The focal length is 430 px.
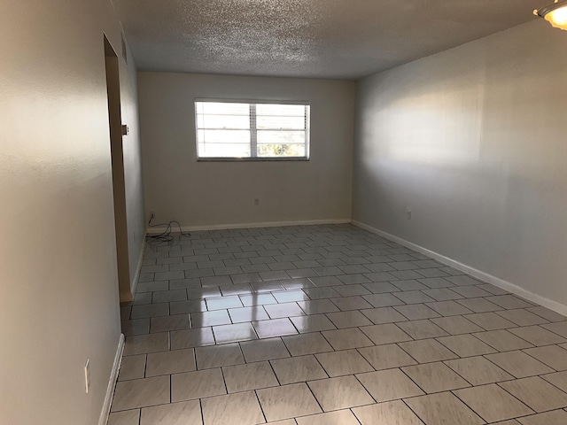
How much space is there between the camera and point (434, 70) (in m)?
4.70

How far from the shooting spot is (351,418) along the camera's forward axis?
2.02 m

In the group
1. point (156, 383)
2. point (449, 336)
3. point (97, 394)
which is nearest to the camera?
point (97, 394)

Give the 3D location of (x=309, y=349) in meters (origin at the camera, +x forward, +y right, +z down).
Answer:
(2.70, 0.17, 0.87)

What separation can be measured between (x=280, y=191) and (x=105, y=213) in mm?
4469

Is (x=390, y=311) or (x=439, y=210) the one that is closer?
(x=390, y=311)

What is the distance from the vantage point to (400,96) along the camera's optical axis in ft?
17.8

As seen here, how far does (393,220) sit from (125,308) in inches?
145

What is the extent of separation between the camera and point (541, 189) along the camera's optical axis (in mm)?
3416

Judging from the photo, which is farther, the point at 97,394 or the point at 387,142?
the point at 387,142

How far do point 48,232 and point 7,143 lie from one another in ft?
1.24

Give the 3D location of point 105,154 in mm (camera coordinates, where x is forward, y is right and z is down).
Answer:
(2395, -996, -325)

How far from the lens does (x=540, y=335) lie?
2.91 meters

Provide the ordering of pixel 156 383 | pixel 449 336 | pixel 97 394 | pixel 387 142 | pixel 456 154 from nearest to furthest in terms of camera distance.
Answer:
pixel 97 394, pixel 156 383, pixel 449 336, pixel 456 154, pixel 387 142

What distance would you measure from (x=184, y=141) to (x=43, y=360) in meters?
5.32

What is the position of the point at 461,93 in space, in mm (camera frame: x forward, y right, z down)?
(4309, 1792, -1202)

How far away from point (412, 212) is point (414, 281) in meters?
1.41

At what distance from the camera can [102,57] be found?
2412 millimetres

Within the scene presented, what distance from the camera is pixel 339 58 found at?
4.95 meters

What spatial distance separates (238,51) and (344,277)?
2.64 metres

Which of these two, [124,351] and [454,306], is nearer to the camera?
[124,351]

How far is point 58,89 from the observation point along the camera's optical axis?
1.39 m

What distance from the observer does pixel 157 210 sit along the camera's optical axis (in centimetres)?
621
